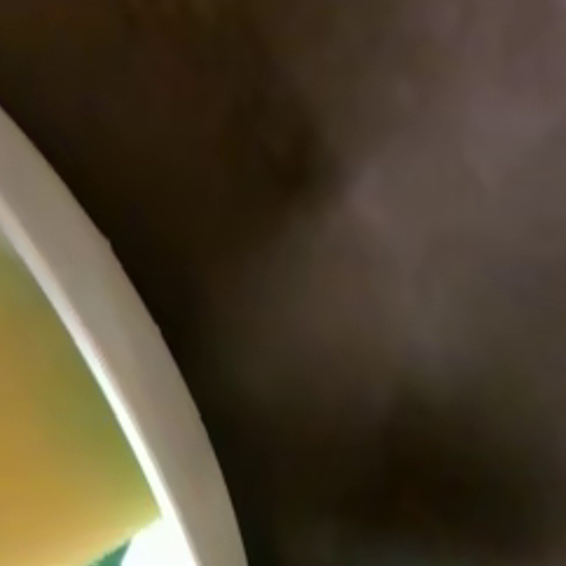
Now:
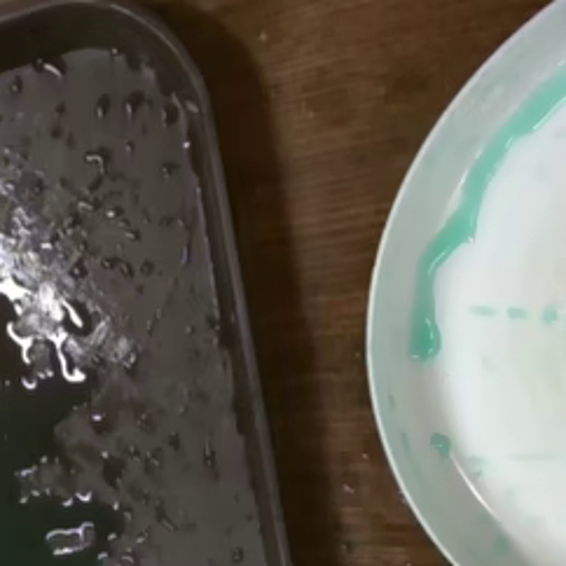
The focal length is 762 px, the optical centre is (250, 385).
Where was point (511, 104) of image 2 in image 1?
out of view
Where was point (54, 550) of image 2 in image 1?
out of view
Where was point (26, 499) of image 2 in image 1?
out of view
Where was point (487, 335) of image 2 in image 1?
out of view
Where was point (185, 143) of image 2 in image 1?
out of view
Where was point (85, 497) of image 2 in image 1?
out of view
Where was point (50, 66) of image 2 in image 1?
out of view
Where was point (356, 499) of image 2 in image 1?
out of view
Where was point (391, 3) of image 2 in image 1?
out of view
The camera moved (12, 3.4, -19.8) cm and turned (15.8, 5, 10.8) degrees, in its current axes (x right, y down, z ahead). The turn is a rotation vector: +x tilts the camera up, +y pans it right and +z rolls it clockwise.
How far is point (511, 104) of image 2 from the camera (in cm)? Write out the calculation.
In image 1: out of view, so can't triangulate
Depth by eye ≈ 18.5 cm
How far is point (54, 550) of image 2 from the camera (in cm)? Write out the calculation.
In image 1: out of view, so can't triangulate
Depth by eye ≈ 27.6 cm
